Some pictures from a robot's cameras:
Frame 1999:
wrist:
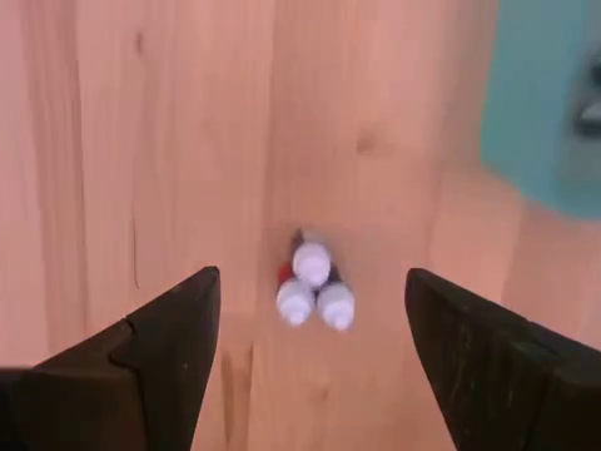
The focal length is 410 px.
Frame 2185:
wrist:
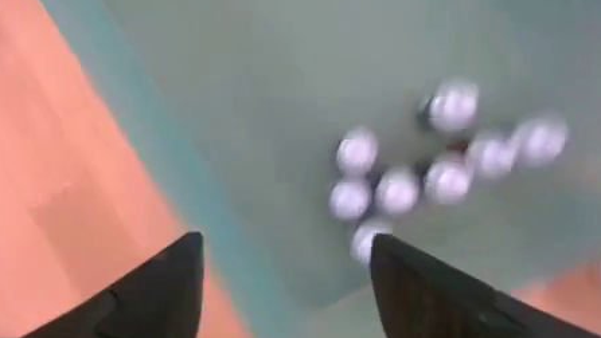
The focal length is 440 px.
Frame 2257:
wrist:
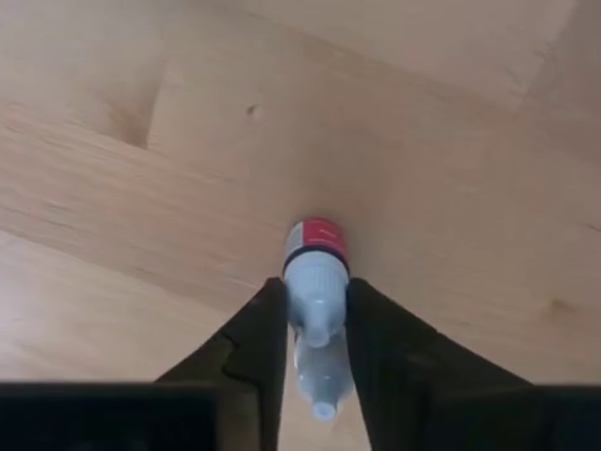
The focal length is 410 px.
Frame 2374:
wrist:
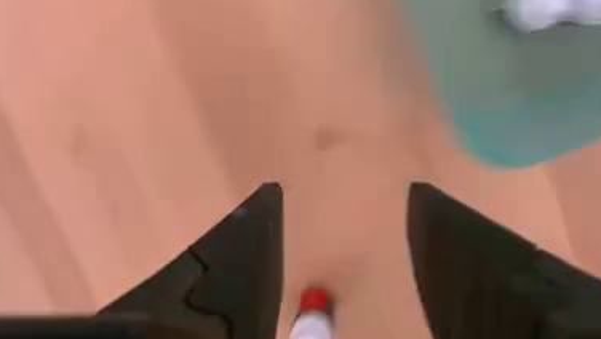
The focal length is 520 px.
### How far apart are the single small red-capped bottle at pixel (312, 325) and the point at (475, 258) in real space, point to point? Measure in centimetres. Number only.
17.0

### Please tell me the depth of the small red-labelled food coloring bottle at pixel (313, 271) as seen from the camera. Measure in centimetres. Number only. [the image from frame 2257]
10.1

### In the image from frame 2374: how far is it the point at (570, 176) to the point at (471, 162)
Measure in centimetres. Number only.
4.3

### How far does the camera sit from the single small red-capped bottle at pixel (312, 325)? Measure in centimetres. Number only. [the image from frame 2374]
23.2

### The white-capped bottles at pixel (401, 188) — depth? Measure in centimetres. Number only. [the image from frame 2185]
22.2

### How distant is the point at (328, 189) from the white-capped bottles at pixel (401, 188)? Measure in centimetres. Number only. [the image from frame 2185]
3.7

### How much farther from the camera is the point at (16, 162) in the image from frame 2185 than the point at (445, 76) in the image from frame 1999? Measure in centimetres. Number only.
3.1

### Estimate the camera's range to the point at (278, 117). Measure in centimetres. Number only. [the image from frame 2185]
23.3

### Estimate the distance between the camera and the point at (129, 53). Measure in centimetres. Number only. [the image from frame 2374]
23.3

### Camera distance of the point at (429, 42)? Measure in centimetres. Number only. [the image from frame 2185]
23.1

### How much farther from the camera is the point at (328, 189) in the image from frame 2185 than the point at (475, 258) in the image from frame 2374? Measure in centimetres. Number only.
16.4

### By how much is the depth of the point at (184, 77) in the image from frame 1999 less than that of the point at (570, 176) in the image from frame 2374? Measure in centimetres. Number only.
3.4

